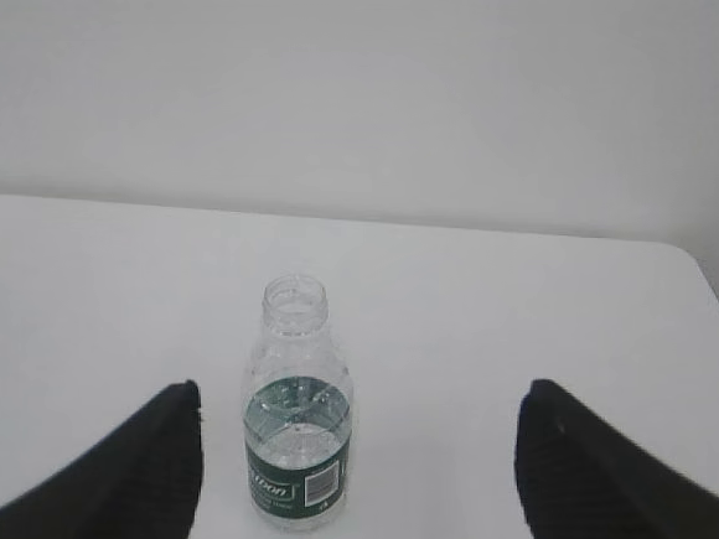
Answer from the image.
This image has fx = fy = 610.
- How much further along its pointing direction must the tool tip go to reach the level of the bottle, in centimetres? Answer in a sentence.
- That'd be 14.3 cm.
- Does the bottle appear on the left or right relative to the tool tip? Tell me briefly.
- The bottle? left.
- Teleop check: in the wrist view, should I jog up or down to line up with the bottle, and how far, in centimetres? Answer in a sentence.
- Move 11.6 cm down.
